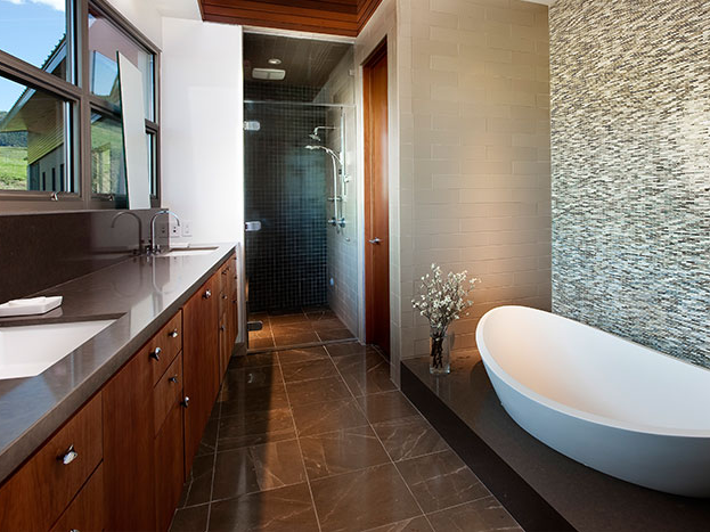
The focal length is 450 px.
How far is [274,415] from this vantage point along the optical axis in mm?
2762

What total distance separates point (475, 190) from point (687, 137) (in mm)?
1271

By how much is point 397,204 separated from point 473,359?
1.20 meters

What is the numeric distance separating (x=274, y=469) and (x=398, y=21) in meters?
2.79

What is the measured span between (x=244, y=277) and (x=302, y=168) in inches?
48.8

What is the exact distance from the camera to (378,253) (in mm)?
3860

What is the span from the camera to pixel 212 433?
2.55m

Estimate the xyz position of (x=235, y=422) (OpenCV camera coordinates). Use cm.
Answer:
(-71, 93, 268)

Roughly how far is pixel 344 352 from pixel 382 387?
2.64 ft

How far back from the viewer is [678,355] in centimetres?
246

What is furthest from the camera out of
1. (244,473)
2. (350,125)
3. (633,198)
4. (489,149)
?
(350,125)

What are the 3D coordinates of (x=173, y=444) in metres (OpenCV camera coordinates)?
(-0.63, 0.62, 1.58)

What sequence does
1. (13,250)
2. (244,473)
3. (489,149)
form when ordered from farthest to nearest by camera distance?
(489,149) > (244,473) > (13,250)

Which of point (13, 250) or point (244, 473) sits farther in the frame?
point (244, 473)

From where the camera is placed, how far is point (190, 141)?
12.0ft

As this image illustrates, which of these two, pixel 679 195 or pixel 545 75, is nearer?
pixel 679 195

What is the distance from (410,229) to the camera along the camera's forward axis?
10.1 feet

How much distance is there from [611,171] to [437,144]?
3.69 ft

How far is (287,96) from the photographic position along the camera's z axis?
4.31 meters

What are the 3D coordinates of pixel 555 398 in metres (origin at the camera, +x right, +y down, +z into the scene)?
(1.19, 0.78, 2.63)

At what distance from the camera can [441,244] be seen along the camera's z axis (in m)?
3.17

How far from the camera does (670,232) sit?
2441 millimetres

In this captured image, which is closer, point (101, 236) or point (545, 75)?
point (101, 236)
